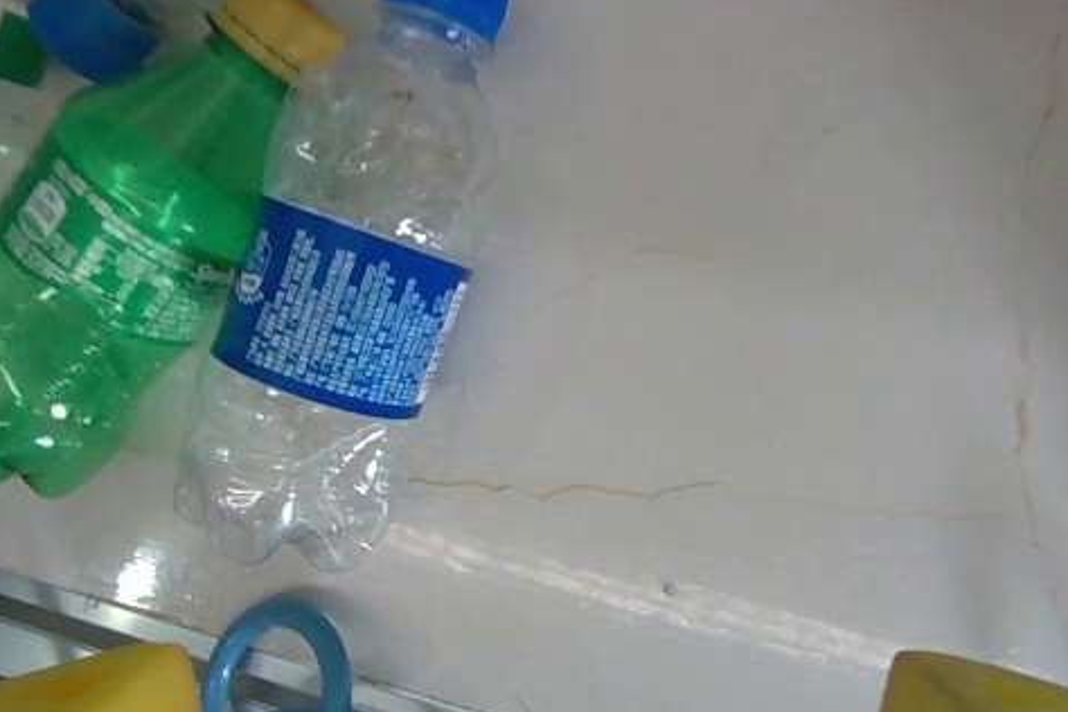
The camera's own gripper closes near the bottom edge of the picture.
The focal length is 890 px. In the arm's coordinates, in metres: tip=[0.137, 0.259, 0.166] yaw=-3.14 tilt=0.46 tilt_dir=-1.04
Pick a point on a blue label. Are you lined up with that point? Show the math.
Blue label: at (341, 314)
Going straight down, the gripper lands at: (676, 462)
Error right in the picture ~ -0.071 m
Error up in the picture ~ 0.040 m
Picture right, in the arm's axes = (cos(yaw), sin(yaw)) = (cos(-3.14), sin(-3.14)) = (-1.000, -0.002)
Picture up, in the arm's axes = (-sin(yaw), cos(yaw)) = (0.002, -1.000)
Move = error right * picture right + error up * picture up = -0.071 * (-1.000, -0.002) + 0.040 * (0.002, -1.000) = (0.071, -0.040) m
New position = tip + move = (0.137, 0.259) + (0.071, -0.040) = (0.208, 0.219) m
Length of the move = sqrt(0.071**2 + (-0.040)**2) = 0.081 m
Lined up (within 0.02 m)? 0.081 >= 0.02, so no
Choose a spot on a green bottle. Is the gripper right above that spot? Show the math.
Green bottle: at (111, 253)
Going straight down, the gripper lands at: (676, 462)
Error right in the picture ~ -0.131 m
Error up in the picture ~ 0.054 m
Picture right, in the arm's axes = (cos(yaw), sin(yaw)) = (cos(-3.14), sin(-3.14)) = (-1.000, -0.002)
Picture up, in the arm's axes = (-sin(yaw), cos(yaw)) = (0.002, -1.000)
Move = error right * picture right + error up * picture up = -0.131 * (-1.000, -0.002) + 0.054 * (0.002, -1.000) = (0.131, -0.054) m
New position = tip + move = (0.137, 0.259) + (0.131, -0.054) = (0.268, 0.205) m
Length of the move = sqrt(0.131**2 + (-0.054)**2) = 0.142 m
Lined up (within 0.02 m)? 0.142 >= 0.02, so no
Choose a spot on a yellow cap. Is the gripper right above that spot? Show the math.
Yellow cap: at (267, 14)
Going straight down, the gripper lands at: (676, 462)
Error right in the picture ~ -0.096 m
Error up in the picture ~ 0.112 m
Picture right, in the arm's axes = (cos(yaw), sin(yaw)) = (cos(-3.14), sin(-3.14)) = (-1.000, -0.002)
Picture up, in the arm's axes = (-sin(yaw), cos(yaw)) = (0.002, -1.000)
Move = error right * picture right + error up * picture up = -0.096 * (-1.000, -0.002) + 0.112 * (0.002, -1.000) = (0.096, -0.112) m
New position = tip + move = (0.137, 0.259) + (0.096, -0.112) = (0.233, 0.147) m
Length of the move = sqrt(0.096**2 + (-0.112)**2) = 0.148 m
Lined up (within 0.02 m)? 0.148 >= 0.02, so no
